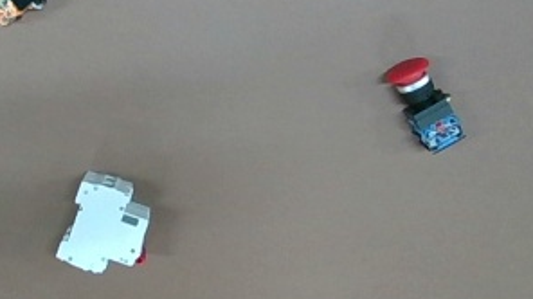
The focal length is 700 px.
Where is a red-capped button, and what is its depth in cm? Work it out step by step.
Location: (409, 72)
Endpoints: (388, 82), (430, 61)
Size in the image = √((430 - 388)² + (82 - 61)²) = 47 px
Physical size ≈ 3.8 cm
Distance = focal length × physical size / size in the image = 700 × 3.8 / 47 = 56.6 cm
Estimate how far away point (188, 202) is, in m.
0.632
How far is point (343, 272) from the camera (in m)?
0.641
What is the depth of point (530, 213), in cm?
63.3
